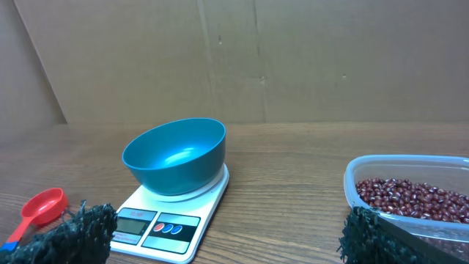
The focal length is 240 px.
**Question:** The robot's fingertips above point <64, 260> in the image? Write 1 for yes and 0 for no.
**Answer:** 1

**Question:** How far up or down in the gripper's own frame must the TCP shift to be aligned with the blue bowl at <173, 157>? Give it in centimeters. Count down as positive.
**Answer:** 16.4

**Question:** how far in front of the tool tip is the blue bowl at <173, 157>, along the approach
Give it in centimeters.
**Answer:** 32.2

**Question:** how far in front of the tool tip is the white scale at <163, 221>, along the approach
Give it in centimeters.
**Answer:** 18.3

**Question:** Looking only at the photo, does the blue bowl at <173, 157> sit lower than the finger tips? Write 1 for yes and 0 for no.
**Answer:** 0

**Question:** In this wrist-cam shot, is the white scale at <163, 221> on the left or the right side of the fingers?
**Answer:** left

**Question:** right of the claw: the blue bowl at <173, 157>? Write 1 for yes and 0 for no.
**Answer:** 0

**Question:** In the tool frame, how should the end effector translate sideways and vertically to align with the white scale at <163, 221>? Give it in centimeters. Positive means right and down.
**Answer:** (-10.0, 18.7)

